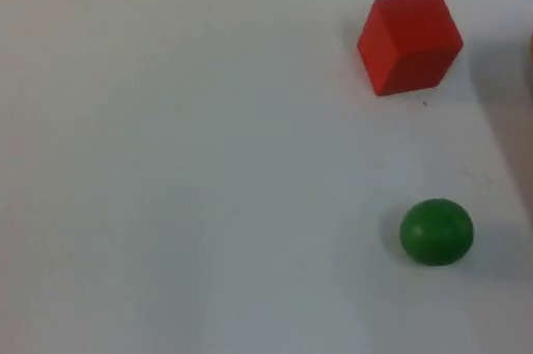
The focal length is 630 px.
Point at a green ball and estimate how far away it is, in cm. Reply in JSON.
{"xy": [436, 232], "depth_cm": 38.5}
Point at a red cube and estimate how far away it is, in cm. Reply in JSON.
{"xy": [410, 41], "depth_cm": 42.4}
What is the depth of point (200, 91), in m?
0.450
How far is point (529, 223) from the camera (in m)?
0.437
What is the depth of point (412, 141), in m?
0.452
